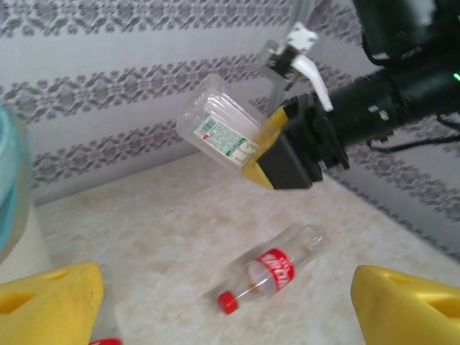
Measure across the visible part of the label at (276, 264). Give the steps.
True size ≈ 5.6 cm
Edges: (268, 251), (288, 282)
Size in pixels = √((288 − 268)² + (282 − 251)²) = 37 px
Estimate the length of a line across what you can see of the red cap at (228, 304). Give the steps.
True size ≈ 3.0 cm
Edges: (223, 293), (232, 312)
Size in pixels = √((232 − 223)² + (312 − 293)²) = 21 px
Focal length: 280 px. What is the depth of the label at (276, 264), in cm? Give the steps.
Depth = focal length × true size / size in pixels = 280 × 5.6 / 37 = 42.4 cm
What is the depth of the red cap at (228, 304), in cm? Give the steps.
Depth = focal length × true size / size in pixels = 280 × 3.0 / 21 = 40.0 cm
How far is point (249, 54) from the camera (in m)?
0.71
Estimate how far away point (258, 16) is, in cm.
66.1
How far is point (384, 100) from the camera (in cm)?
23.5
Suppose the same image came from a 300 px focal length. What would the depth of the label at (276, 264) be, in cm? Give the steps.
Depth = focal length × true size / size in pixels = 300 × 5.6 / 37 = 45.4 cm
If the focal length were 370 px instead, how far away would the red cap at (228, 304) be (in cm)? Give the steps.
Depth = focal length × true size / size in pixels = 370 × 3.0 / 21 = 52.9 cm
